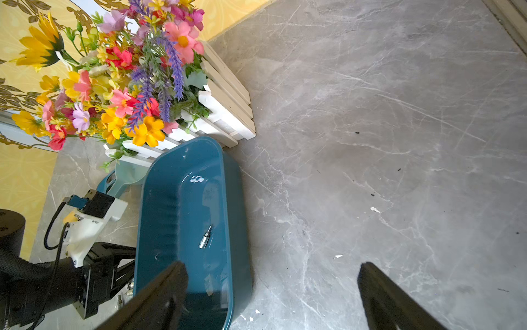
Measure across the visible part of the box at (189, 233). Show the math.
True size ≈ 17.1 cm
Opposite edges: (137, 233), (247, 233)
Size in pixels = 247 − 137 = 110 px
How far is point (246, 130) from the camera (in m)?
0.30
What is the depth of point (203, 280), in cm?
28.8
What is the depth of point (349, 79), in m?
0.28
